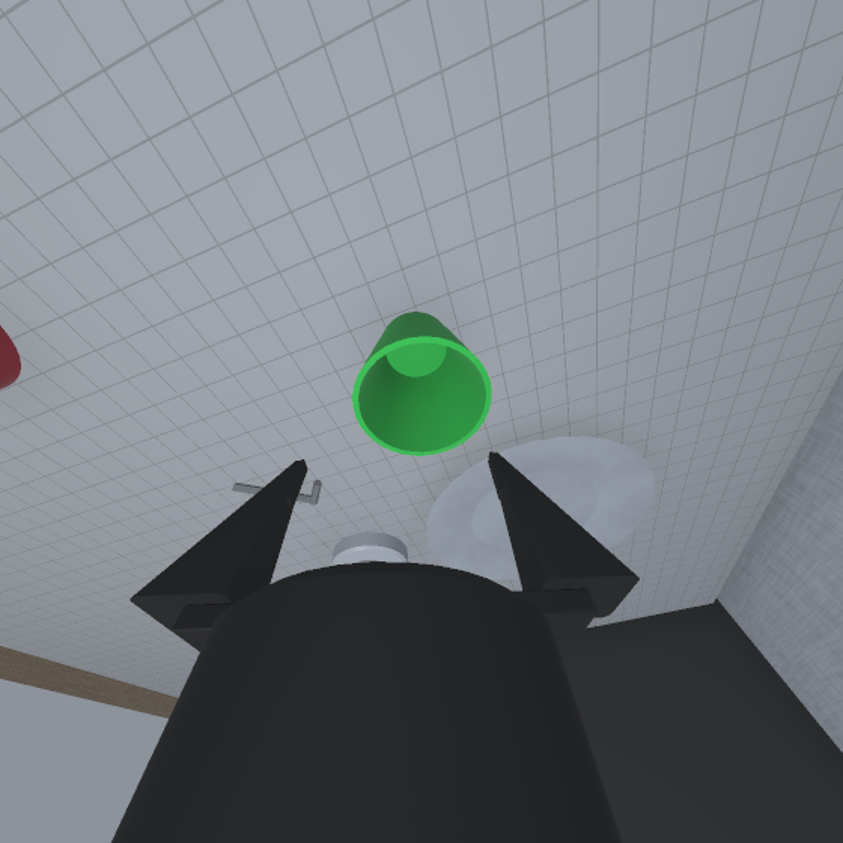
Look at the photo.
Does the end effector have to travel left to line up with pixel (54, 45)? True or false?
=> true
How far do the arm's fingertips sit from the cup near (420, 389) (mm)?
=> 100mm
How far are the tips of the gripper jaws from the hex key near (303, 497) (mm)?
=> 209mm
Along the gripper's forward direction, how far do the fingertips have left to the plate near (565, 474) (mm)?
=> 116mm
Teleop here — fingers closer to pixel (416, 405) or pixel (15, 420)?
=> pixel (416, 405)
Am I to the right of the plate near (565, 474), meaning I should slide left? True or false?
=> false
